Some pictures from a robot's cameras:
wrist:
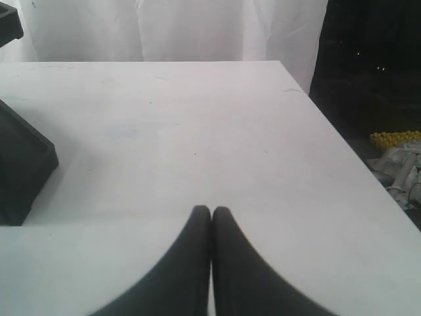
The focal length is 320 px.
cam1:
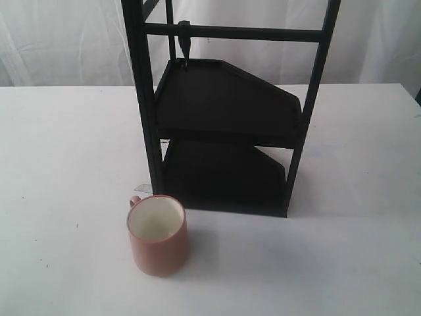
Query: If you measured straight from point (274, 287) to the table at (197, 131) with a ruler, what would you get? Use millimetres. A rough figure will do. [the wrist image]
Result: 414 millimetres
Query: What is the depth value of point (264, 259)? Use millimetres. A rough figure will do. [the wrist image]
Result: 293 millimetres
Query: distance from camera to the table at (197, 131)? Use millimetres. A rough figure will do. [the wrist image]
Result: 478 millimetres
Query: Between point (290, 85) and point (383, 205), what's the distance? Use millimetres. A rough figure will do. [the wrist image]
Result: 326 millimetres
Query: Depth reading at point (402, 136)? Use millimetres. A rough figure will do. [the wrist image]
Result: 1386 millimetres
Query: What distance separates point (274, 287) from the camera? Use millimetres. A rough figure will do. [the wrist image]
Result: 69 millimetres
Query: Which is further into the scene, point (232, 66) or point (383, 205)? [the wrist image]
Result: point (232, 66)
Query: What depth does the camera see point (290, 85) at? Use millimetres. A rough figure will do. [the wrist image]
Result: 626 millimetres
